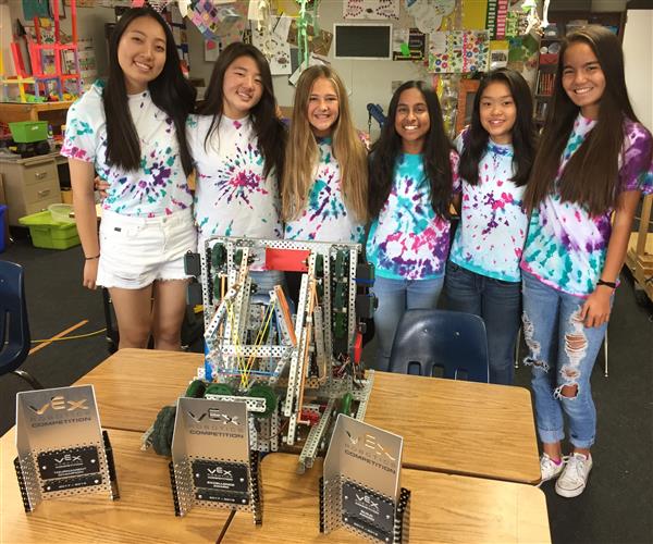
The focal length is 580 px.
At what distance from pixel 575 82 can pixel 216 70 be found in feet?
4.00

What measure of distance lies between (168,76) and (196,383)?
1218mm

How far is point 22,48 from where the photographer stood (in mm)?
5234

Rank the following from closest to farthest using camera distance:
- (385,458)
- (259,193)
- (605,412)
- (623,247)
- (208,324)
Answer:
(385,458) → (208,324) → (623,247) → (259,193) → (605,412)

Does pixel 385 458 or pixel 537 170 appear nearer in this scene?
pixel 385 458

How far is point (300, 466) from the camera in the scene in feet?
4.22

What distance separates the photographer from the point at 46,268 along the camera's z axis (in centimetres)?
460

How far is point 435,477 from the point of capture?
126cm

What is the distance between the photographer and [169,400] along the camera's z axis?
157 cm

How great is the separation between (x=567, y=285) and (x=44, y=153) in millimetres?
4792

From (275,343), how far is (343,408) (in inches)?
10.0

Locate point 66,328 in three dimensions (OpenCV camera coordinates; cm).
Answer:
(-162, 35, 360)

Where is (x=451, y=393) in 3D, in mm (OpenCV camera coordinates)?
(345, 335, 1591)

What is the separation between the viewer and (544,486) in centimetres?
218

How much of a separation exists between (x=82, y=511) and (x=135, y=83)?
1.45 metres

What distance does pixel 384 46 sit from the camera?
17.8ft

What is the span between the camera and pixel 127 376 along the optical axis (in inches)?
66.7

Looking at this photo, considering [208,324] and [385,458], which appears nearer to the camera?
[385,458]

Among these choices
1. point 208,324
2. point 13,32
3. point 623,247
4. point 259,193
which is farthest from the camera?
point 13,32

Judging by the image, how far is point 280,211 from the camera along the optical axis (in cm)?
218

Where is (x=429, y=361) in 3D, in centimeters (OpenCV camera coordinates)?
(33, 29, 186)

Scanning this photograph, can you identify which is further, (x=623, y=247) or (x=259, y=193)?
(x=259, y=193)

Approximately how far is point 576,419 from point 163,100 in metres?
1.87
